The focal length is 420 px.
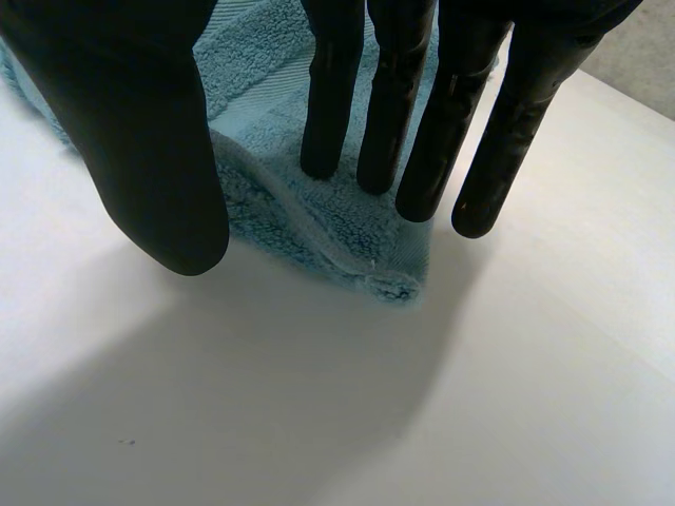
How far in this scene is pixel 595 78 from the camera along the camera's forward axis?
1.814ft

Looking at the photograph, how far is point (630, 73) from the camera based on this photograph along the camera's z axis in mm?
543

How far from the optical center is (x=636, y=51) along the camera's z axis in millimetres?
531

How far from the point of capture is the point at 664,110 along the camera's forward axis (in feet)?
1.767

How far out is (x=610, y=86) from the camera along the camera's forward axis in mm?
548

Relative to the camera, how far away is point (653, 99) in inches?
21.30

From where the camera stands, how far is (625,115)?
0.473 m

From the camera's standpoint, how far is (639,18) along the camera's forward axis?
20.33 inches
